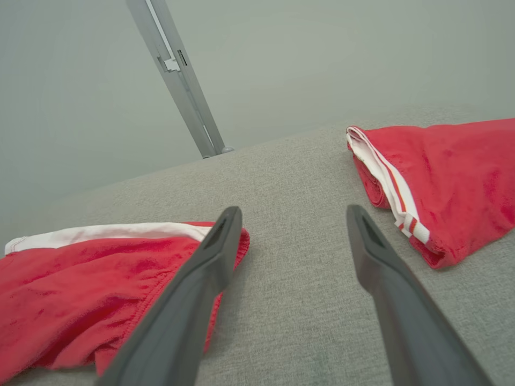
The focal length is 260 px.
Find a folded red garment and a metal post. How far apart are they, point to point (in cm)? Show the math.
Folded red garment: pixel (477, 171), depth ≈ 22.7 cm
Metal post: pixel (177, 75), depth ≈ 59.3 cm
Difference across the image ≈ 48.7 cm
Depth difference = 59.3 − 22.7 = 36.6 cm
Distance = √(difference across the image² + depth difference²) = √(48.7² + 36.6²) = 60.9 cm
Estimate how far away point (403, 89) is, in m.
0.667
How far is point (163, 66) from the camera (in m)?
0.576
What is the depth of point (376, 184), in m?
0.261
